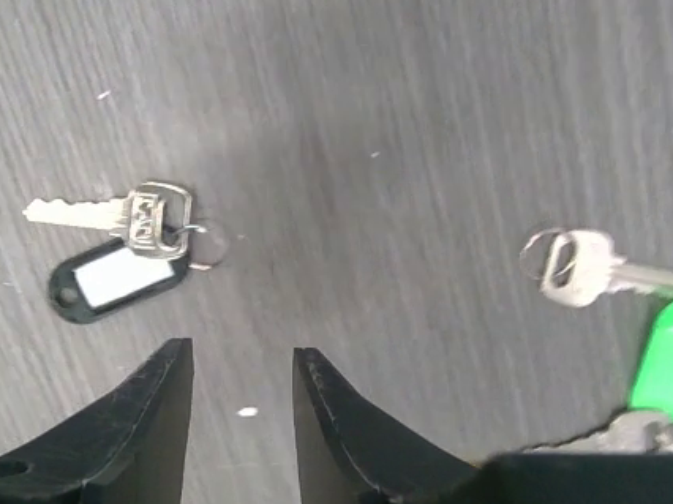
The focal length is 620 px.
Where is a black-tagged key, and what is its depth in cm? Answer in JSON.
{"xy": [101, 280], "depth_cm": 20.1}
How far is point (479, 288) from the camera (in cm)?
20.2
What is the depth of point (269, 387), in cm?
21.2
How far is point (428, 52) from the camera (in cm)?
18.4
